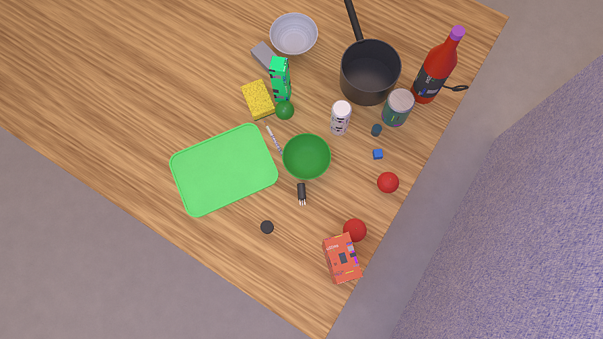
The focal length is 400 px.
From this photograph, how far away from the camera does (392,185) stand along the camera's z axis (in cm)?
105.2

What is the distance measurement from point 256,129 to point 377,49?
426 millimetres

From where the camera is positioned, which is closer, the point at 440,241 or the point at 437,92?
the point at 437,92

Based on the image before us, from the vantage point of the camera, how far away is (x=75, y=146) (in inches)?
45.76

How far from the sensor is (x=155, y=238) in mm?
1798

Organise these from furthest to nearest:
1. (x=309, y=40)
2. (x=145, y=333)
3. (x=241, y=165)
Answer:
(x=145, y=333), (x=309, y=40), (x=241, y=165)

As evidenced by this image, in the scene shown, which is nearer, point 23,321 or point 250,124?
point 250,124

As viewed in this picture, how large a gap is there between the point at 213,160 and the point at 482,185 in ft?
3.632

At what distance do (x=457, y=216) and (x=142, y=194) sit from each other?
128.8cm

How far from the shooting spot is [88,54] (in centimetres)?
124.8

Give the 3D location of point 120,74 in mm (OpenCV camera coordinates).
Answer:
(-559, -293, 1224)

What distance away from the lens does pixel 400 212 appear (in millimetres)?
1803

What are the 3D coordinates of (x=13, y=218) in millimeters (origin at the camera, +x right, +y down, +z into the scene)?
(-1339, 230, 1840)

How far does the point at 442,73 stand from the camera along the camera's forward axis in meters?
1.001

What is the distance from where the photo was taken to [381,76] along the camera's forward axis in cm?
119.6

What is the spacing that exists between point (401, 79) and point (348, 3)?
0.882 feet

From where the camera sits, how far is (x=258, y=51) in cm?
119.7
